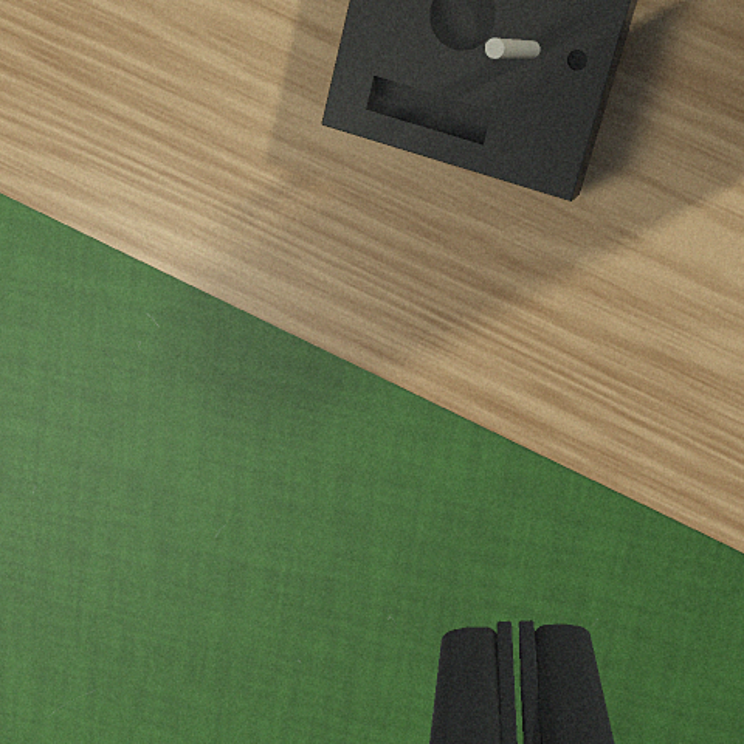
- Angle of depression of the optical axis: 68 degrees
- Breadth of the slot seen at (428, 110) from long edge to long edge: 10 mm
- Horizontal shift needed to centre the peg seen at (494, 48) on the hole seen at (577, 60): 13 mm
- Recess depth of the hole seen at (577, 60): 5 mm
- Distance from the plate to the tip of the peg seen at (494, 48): 55 mm
